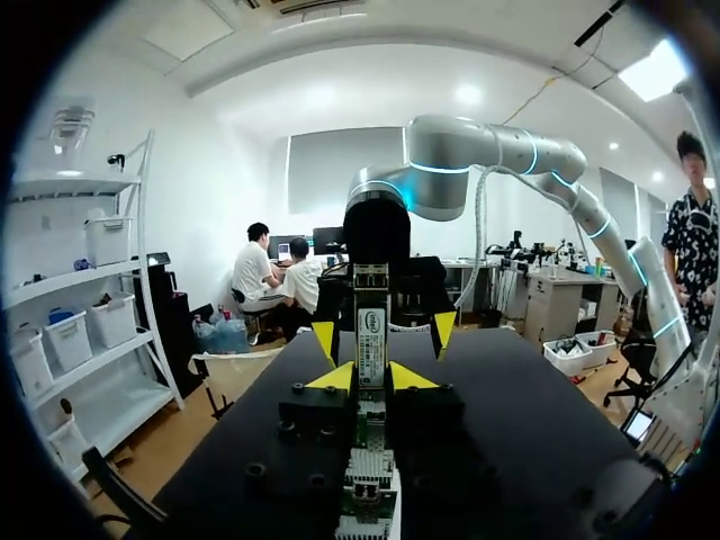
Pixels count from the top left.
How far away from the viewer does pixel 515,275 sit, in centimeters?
Its depth is about 212.9 centimeters.

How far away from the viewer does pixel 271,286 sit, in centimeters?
Its depth is about 222.3 centimeters.

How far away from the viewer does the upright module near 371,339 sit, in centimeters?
Its depth is about 10.1 centimeters.

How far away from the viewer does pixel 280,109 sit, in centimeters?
Its depth is about 214.3 centimeters.

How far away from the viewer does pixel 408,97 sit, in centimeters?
Its depth is about 202.9 centimeters.

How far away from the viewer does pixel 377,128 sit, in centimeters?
Its depth is about 279.0 centimeters.

